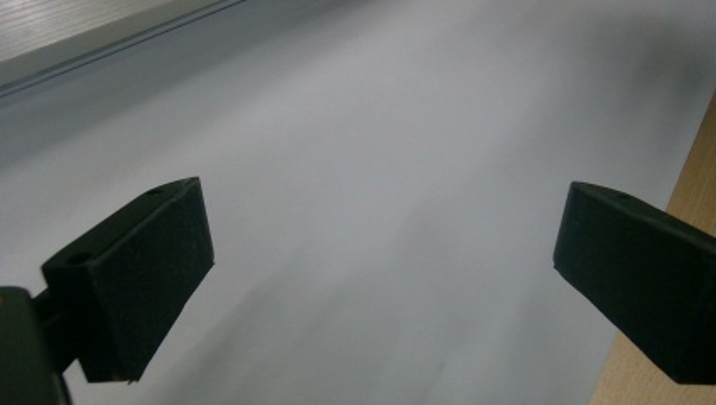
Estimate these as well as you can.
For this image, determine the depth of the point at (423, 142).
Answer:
17.8cm
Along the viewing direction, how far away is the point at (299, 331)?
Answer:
12.2cm
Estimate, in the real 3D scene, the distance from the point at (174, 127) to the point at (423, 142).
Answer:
11.4cm
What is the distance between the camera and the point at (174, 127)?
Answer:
16.3cm
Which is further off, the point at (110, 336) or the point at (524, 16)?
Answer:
the point at (524, 16)
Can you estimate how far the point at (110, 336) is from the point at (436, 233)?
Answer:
11.6cm
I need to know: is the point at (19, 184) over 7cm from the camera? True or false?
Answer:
true
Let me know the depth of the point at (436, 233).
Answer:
15.0cm
